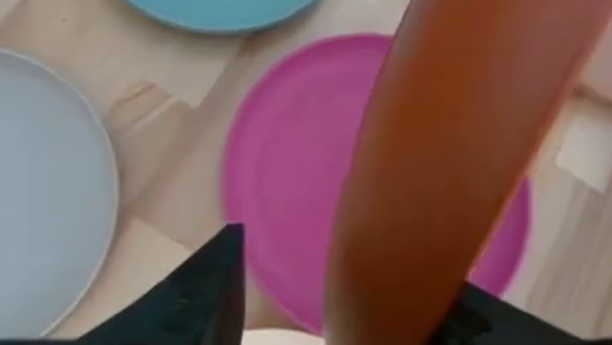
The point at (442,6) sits 6.3 cm from the camera.
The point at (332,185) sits 30.7 cm from the camera.
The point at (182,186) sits 28.6 cm from the camera.
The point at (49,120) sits 27.1 cm from the camera.
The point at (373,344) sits 7.5 cm from the camera.
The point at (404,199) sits 6.5 cm from the camera.
